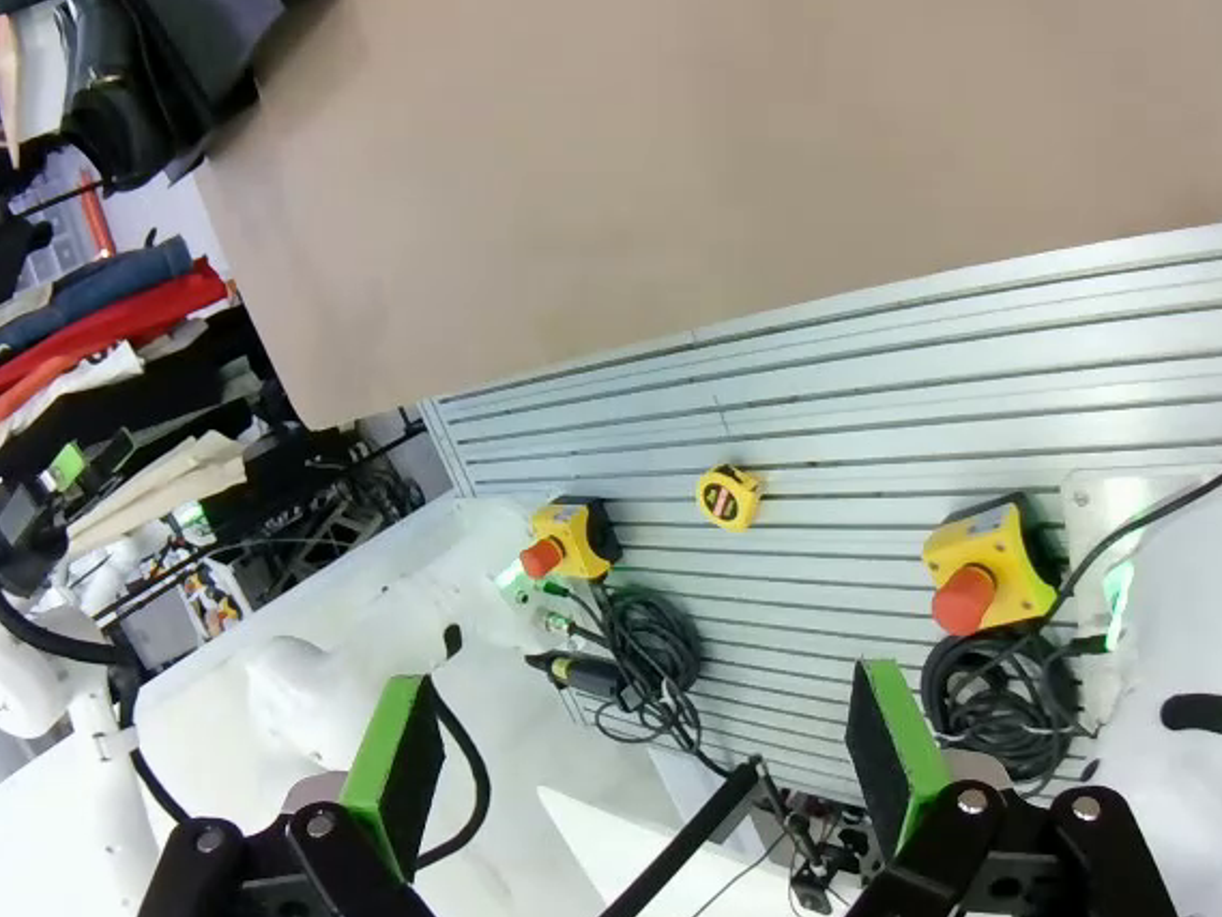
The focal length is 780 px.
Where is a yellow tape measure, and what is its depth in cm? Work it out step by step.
Pixel: (729, 490)
Edges: (698, 482), (754, 510)
Span in the image = √((754 − 698)² + (510 − 482)²) = 63 px
Actual span ≈ 6.0 cm
Distance from the camera = focal length × actual span ÷ span in the image = 780 × 6.0 ÷ 63 = 74.3 cm
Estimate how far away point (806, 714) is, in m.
0.813
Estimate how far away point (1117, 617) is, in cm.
43.9
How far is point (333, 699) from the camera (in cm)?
74.1
